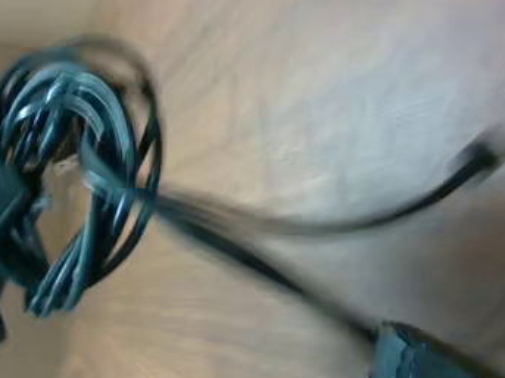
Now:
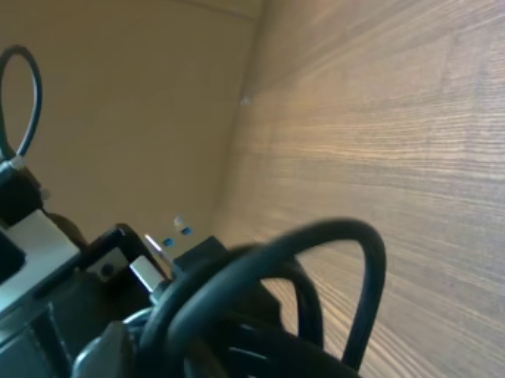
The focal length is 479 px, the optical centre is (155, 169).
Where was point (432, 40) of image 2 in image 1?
[214, 83]
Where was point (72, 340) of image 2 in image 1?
moved
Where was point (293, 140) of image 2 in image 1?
hidden
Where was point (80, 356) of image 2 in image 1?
moved
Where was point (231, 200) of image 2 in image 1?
hidden
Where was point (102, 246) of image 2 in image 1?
moved
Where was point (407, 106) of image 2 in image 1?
[208, 156]
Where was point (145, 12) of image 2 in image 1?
out of view
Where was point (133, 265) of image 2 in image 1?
moved
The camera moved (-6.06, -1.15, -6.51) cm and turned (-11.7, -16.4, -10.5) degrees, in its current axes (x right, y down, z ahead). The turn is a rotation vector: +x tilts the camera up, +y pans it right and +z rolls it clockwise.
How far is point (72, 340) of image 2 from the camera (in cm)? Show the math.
Same point in image 1: it moved, so can't triangulate
Depth ≈ 17.4 cm
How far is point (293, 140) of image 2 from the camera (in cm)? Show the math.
Same point in image 1: hidden, so can't triangulate
Depth ≈ 62.4 cm
